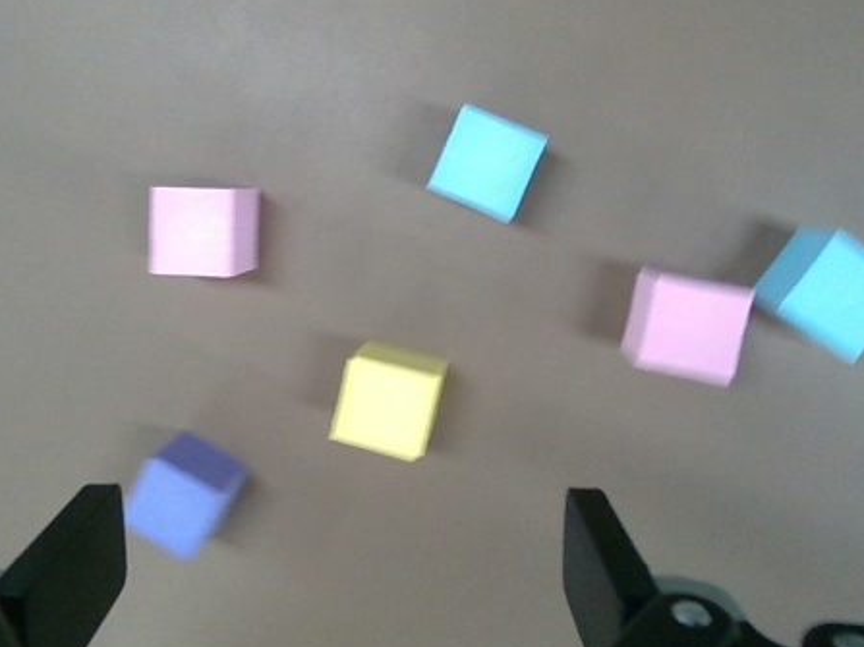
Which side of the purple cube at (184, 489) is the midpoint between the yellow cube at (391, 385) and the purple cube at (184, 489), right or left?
right
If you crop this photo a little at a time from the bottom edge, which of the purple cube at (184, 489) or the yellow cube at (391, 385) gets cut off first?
the purple cube
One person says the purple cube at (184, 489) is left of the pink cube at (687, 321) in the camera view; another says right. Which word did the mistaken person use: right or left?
right
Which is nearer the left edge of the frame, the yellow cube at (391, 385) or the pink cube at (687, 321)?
the yellow cube
